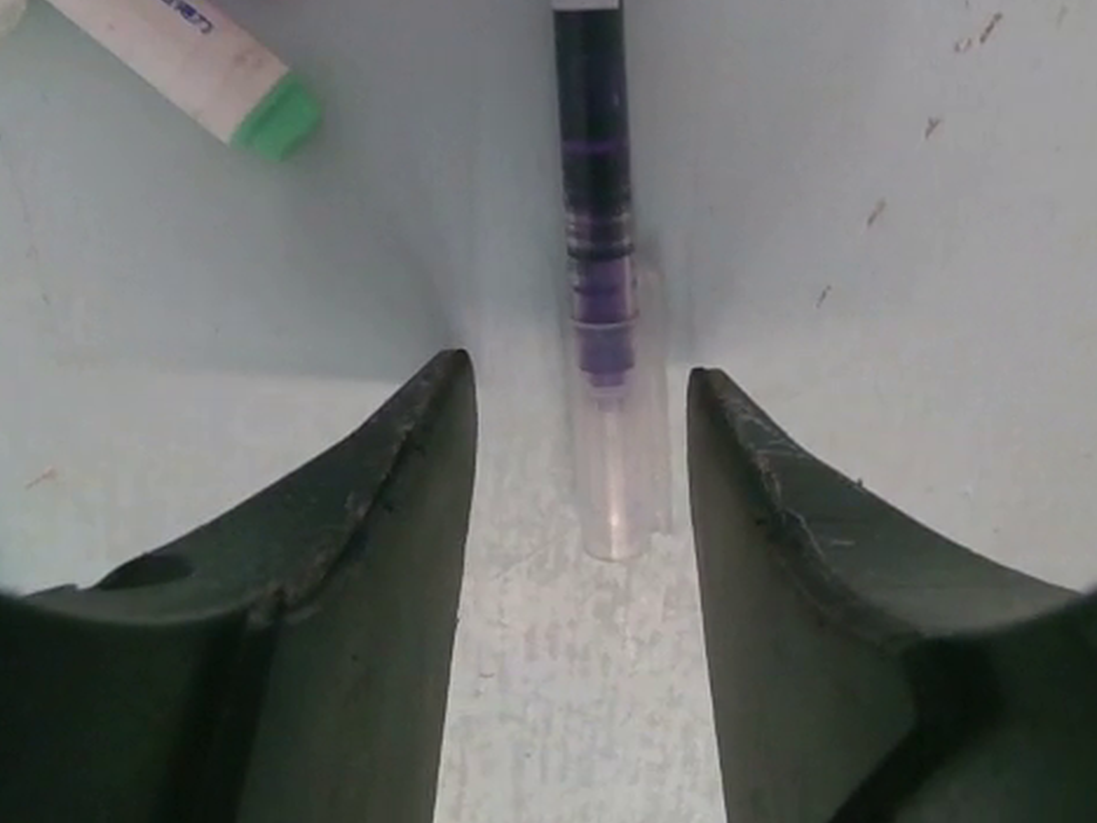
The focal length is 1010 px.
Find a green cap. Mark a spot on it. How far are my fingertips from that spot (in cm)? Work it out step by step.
Where the fingertips would meet: at (573, 386), depth ≈ 14.9 cm
Green cap: at (284, 116), depth ≈ 13.3 cm
Ahead = object depth - fingertip depth = 13.3 - 14.9 = -1.6 cm
Right of the fingertips ≈ -3.8 cm
Down from the fingertips ≈ -3.8 cm
Straight-line distance = √(ahead² + right² + down²) = √((-1.6)² + (-3.8)² + (-3.8)²) = 5.6 cm
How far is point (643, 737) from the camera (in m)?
0.181
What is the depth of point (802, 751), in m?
0.069
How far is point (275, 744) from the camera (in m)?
0.058
